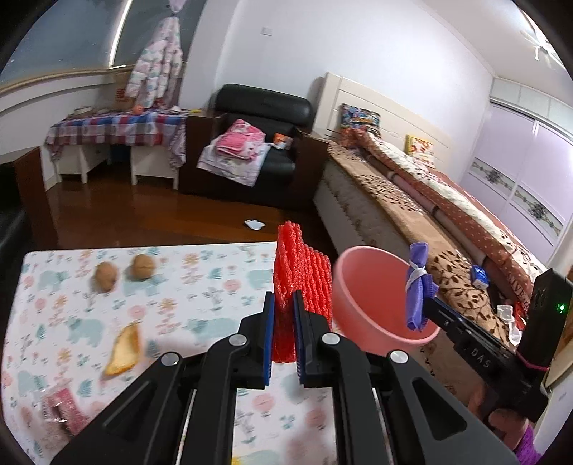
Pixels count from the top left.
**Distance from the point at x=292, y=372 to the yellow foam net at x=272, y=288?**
not visible

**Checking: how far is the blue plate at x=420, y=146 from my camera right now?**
not found

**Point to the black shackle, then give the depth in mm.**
not in this picture

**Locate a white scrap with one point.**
x=254, y=224

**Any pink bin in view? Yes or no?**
yes

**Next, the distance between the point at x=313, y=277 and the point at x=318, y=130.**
1899 millimetres

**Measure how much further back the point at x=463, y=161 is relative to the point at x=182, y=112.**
918 millimetres

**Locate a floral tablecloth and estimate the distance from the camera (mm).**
x=179, y=304, 254 millimetres

